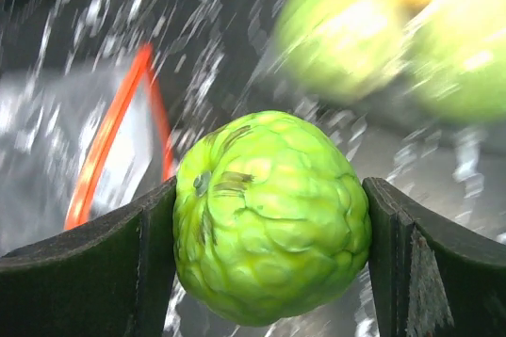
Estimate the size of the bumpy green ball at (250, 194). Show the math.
Real span ≈ 6.7 cm
Opposite edges: (218, 129), (309, 310)
Span in the image = sqrt((309 - 218)^2 + (310 - 129)^2) = 203 px
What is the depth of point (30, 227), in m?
0.346
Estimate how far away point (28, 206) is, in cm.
35.0
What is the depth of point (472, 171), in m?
0.296
